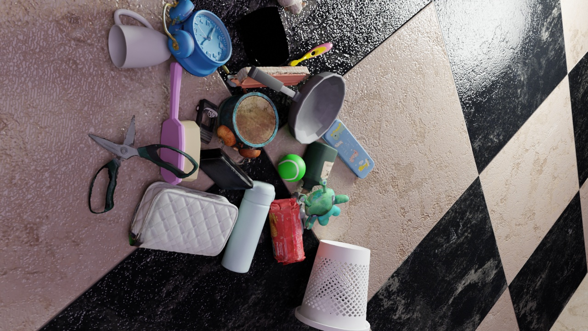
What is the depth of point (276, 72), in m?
0.864
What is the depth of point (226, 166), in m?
0.859
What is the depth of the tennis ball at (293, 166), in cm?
99.1
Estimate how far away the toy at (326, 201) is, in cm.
104.5
